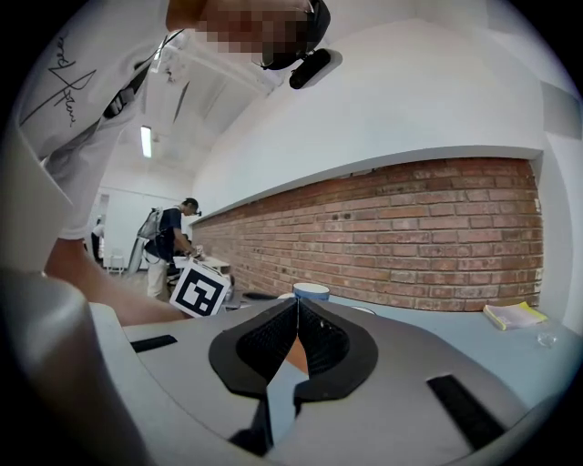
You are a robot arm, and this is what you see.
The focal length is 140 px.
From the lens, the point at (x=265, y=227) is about 45.0 inches away.
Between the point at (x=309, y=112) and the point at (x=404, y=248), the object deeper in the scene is the point at (x=309, y=112).
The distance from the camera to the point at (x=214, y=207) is 68.2 inches.
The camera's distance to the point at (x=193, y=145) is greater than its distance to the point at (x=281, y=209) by 51.3 inches.
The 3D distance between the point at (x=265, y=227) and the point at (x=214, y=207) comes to 43.5 inches.
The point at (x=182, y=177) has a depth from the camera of 120.4 inches.
